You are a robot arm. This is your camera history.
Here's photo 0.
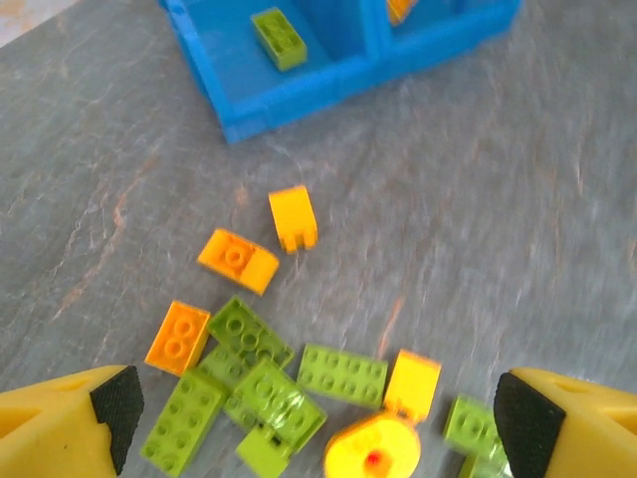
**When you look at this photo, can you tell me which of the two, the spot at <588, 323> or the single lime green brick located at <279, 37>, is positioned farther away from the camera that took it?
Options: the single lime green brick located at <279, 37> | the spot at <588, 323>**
the single lime green brick located at <279, 37>

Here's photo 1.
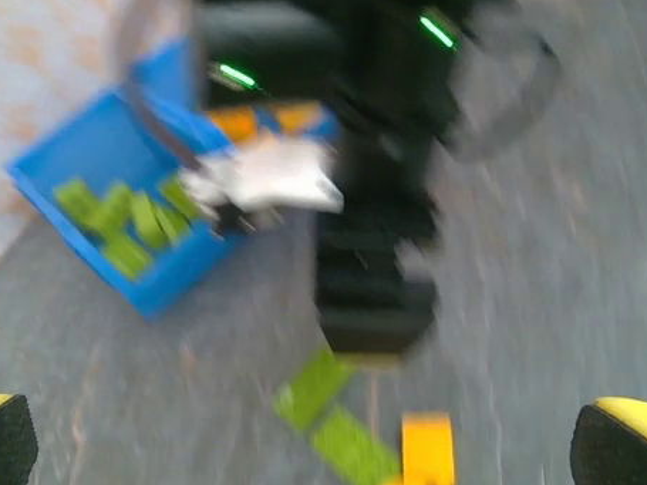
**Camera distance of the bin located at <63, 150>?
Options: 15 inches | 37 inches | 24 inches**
24 inches

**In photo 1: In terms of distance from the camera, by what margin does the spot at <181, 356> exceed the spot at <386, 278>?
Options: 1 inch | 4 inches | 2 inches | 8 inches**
8 inches

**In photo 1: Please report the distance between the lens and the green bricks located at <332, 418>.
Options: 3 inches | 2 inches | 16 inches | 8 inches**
16 inches

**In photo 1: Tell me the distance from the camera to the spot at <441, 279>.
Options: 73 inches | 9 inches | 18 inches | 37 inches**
18 inches

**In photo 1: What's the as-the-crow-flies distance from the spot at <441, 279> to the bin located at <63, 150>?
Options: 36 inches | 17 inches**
17 inches

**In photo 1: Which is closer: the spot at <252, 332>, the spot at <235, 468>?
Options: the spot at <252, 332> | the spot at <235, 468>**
the spot at <235, 468>

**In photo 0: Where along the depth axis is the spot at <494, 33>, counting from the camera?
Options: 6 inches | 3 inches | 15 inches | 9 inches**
15 inches

